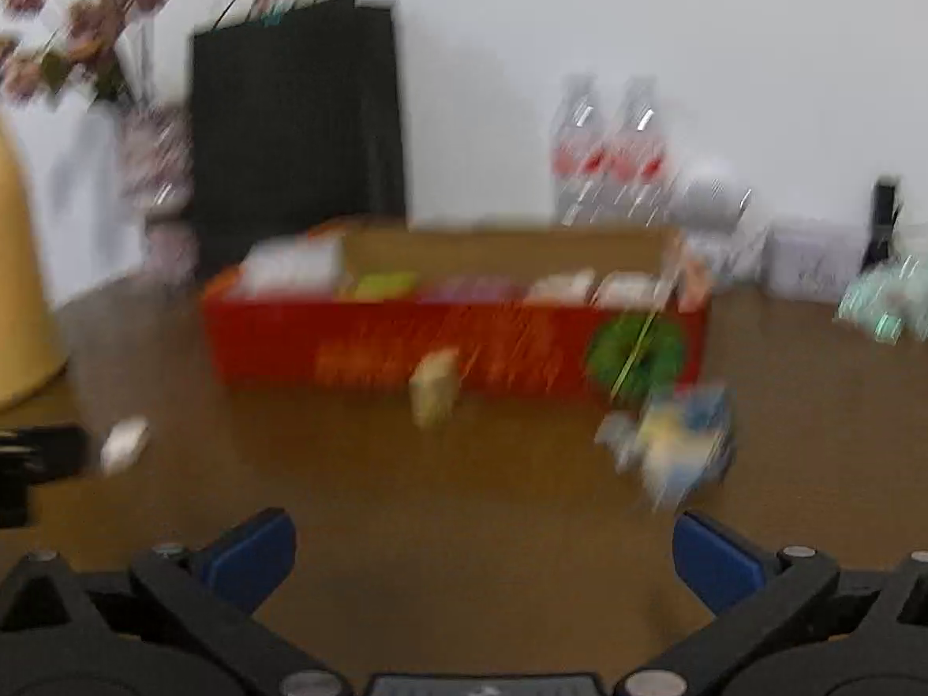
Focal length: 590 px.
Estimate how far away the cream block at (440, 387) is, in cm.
34.7
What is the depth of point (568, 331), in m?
0.324
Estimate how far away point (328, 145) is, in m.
0.574
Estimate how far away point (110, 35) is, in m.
0.494
